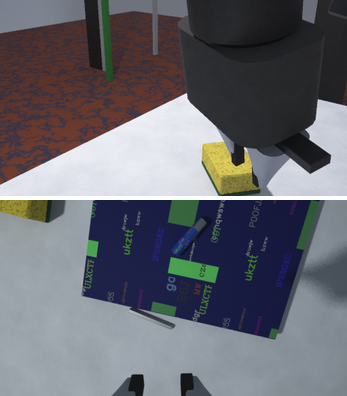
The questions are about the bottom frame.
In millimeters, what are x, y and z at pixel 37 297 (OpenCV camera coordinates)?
(-173, -1, 285)

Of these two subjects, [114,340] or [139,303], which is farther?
[114,340]

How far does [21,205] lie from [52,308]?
12.3 cm

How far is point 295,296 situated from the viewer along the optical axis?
251mm

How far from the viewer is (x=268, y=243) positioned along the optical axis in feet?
0.750

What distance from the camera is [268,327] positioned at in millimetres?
245

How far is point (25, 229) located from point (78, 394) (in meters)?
0.222

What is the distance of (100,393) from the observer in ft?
0.991

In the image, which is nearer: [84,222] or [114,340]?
[84,222]

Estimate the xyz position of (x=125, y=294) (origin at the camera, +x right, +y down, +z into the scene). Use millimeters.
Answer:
(-55, -4, 255)

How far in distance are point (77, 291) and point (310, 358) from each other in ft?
0.957

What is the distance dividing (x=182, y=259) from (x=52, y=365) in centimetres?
22.5

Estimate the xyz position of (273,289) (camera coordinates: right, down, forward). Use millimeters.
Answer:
(106, -9, 237)

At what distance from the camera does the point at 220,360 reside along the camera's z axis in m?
0.275

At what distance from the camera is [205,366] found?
279mm

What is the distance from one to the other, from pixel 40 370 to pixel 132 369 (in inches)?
5.08

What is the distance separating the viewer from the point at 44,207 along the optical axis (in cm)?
25.1

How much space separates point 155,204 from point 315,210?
0.523 feet

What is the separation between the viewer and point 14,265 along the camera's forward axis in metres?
0.280

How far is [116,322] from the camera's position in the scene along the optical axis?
0.280 m
